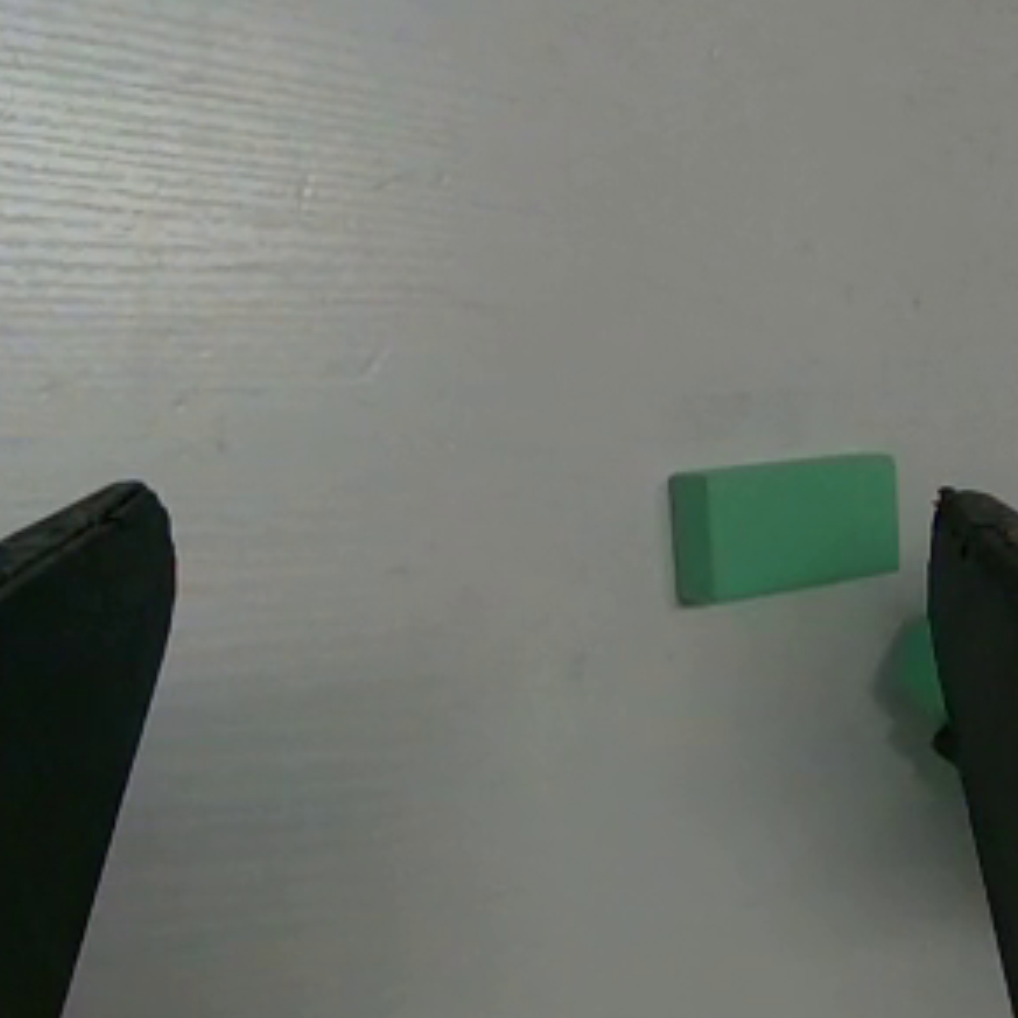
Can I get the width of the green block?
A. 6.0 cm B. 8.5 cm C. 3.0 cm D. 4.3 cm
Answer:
C
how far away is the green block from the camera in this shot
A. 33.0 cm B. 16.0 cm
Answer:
A
